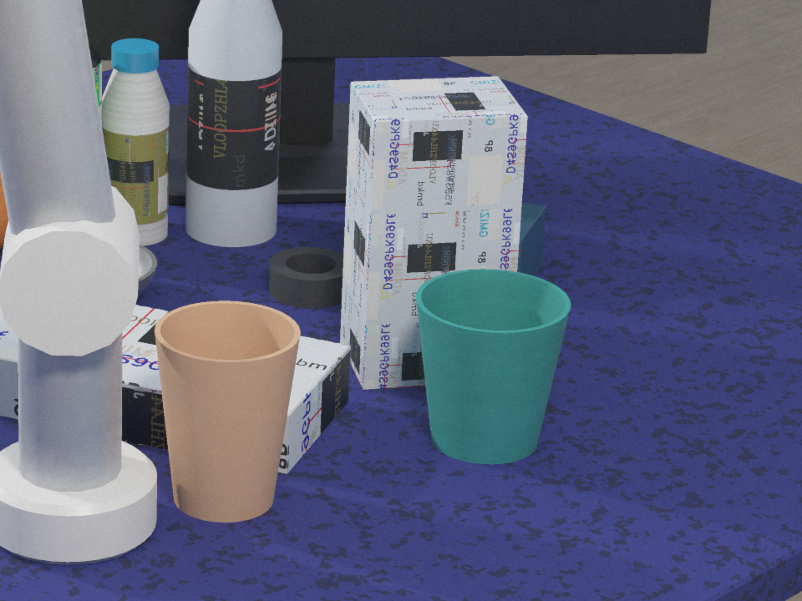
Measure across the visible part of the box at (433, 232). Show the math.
Real size ≈ 10.6 cm
Endpoints: (345, 229), (519, 236)
Size in the image = √((519 - 345)² + (236 - 229)²) = 174 px
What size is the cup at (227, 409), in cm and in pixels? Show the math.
Real size ≈ 12.0 cm
Endpoints: (227, 301), (227, 522)
Size in the image = 522 - 301 = 221 px
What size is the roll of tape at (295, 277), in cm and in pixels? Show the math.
Real size ≈ 4.6 cm
Endpoints: (269, 277), (342, 277)
Size in the image = 342 - 269 = 73 px
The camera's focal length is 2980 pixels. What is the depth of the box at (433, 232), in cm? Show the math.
Depth = focal length · real size / size in the image = 2980 · 10.6 / 174 = 181.5 cm
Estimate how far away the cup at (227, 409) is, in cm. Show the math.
Depth = focal length · real size / size in the image = 2980 · 12.0 / 221 = 161.8 cm
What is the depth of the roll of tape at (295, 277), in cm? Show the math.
Depth = focal length · real size / size in the image = 2980 · 4.6 / 73 = 187.8 cm
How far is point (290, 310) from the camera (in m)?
1.855
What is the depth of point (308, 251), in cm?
189.2
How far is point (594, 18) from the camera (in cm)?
207.7
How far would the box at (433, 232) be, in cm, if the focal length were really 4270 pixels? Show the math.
Depth = focal length · real size / size in the image = 4270 · 10.6 / 174 = 260.1 cm
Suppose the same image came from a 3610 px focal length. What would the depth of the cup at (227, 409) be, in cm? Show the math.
Depth = focal length · real size / size in the image = 3610 · 12.0 / 221 = 196.0 cm
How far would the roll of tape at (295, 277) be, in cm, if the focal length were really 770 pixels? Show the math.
Depth = focal length · real size / size in the image = 770 · 4.6 / 73 = 48.5 cm
